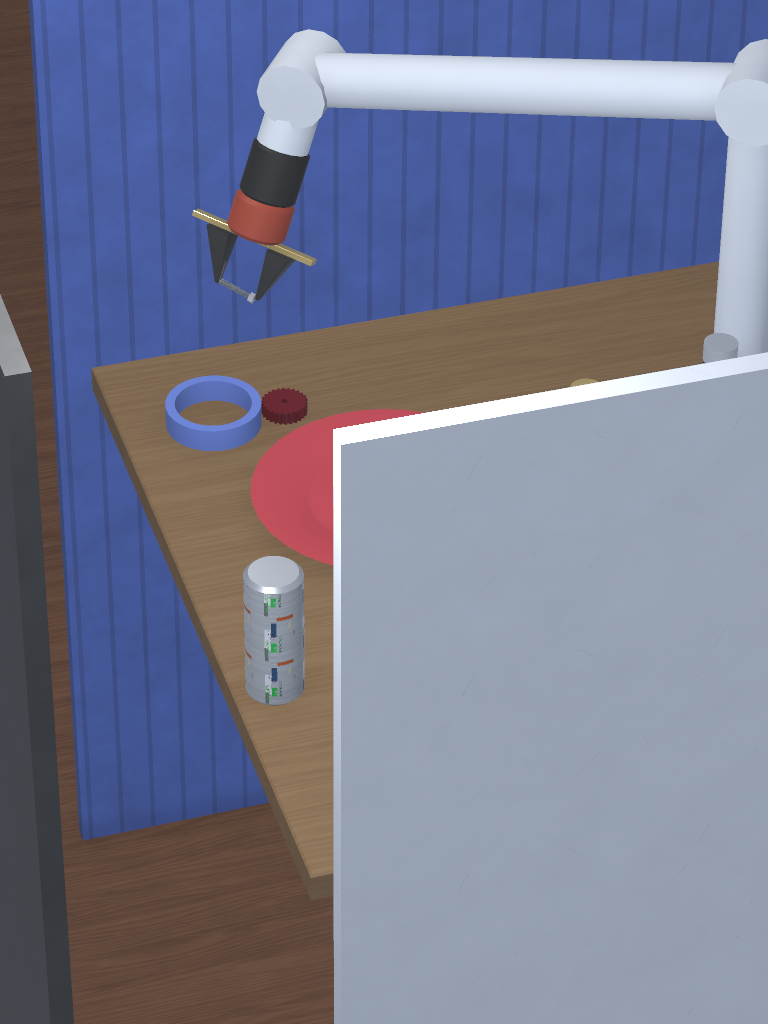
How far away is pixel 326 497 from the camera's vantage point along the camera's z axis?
3336 mm

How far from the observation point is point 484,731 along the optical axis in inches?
106.94

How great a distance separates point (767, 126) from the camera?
3.12m

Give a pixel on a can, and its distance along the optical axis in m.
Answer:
[274, 630], 3.040 m

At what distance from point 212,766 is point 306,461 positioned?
0.79m

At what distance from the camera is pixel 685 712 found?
277.1cm

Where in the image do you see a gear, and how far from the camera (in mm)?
[284, 406], 3439 mm

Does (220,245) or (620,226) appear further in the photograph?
(620,226)

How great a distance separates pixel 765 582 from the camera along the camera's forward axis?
2.71 meters

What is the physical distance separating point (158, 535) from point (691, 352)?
602 mm

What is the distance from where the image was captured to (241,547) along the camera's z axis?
10.758 feet

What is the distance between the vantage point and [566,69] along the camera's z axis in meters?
3.22

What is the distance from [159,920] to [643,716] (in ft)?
4.38

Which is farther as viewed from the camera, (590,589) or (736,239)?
(736,239)

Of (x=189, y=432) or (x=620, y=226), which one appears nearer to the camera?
(x=189, y=432)

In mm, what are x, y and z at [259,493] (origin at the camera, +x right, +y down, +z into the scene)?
(-119, -18, 3323)

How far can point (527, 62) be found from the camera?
10.658ft

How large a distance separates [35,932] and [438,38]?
112.8cm

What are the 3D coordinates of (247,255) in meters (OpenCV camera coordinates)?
(-0.144, -0.270, 3.663)
